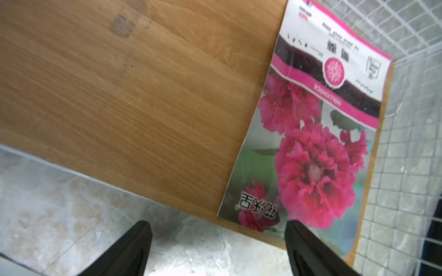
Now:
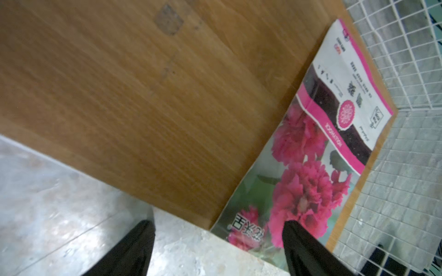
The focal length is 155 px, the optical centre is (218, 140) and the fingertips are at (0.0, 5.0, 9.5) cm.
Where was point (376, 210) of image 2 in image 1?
[419, 154]
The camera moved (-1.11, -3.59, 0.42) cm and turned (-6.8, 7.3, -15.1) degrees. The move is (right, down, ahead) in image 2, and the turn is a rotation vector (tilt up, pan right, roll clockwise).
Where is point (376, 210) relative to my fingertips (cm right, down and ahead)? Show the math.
Match in image 1: (419, 154)
Lens distortion: small, but non-square pixels can throw off triangulation
Depth: about 21.4 cm
Right of the camera: about 21.9 cm
Down from the camera: about 9.0 cm
Offset = (right, down, depth) - fingertips = (21.9, 9.0, 21.4) - (0.0, 5.0, 9.5) = (21.9, 4.0, 11.9) cm
Between the fingers? no
